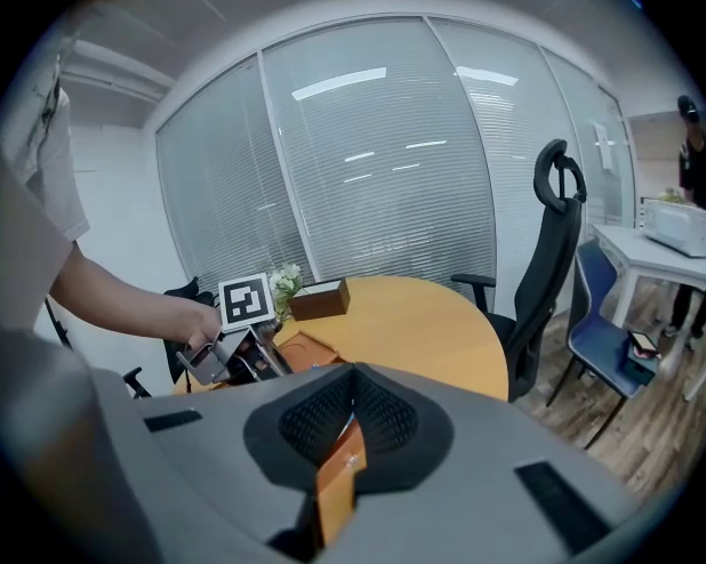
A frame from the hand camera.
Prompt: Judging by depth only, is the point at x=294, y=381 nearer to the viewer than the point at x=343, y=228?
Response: yes

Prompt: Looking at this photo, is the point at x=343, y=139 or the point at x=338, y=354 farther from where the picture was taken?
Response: the point at x=343, y=139

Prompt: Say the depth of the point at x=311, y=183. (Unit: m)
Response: 0.823 meters

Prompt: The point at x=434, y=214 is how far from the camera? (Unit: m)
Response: 0.828 meters

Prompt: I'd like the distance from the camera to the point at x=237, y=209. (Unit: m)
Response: 0.892 meters

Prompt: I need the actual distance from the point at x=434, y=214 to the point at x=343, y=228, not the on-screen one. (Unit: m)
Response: 0.494 meters

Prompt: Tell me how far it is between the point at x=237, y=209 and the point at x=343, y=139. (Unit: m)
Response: 0.735 meters

